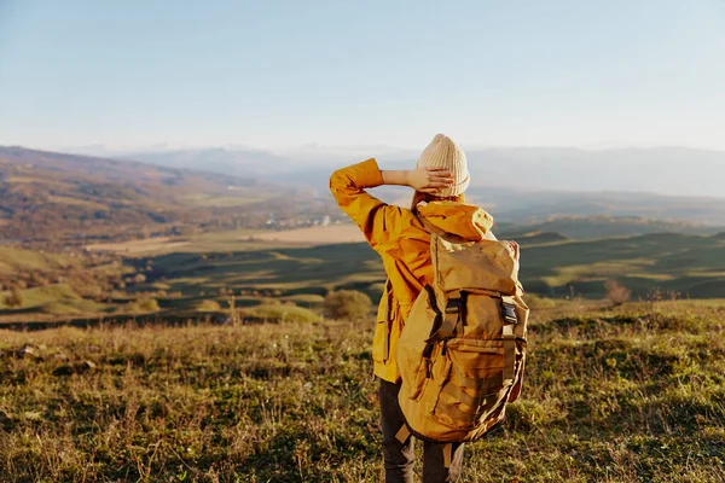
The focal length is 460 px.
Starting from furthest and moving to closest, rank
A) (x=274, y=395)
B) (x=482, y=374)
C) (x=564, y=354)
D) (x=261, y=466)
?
1. (x=564, y=354)
2. (x=274, y=395)
3. (x=261, y=466)
4. (x=482, y=374)

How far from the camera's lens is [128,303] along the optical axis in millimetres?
69062

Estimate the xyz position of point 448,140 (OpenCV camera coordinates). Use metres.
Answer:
(0.57, -0.67, 3.05)

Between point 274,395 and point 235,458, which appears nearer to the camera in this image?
point 235,458

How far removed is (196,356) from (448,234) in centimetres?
685

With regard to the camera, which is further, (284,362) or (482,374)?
(284,362)

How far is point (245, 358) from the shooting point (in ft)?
26.9

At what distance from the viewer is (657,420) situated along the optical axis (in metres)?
5.25

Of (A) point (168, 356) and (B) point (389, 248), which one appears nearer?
(B) point (389, 248)

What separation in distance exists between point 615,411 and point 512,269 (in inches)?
170

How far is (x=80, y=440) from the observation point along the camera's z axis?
17.4ft

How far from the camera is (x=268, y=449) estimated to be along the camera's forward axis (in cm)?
504

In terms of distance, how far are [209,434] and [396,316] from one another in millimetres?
3493

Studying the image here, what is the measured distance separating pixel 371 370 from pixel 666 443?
411 centimetres

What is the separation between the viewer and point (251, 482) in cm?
446

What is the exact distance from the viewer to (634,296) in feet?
162

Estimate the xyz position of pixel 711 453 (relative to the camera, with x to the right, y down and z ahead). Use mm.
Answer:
(3348, 2036, 4430)

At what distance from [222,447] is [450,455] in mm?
3200

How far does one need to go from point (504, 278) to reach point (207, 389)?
5.55m

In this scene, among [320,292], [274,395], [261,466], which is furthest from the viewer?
[320,292]

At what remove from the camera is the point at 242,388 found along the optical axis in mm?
6801

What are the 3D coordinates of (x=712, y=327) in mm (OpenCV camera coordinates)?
(6937, 1713, 9148)

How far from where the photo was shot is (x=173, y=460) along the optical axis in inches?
193
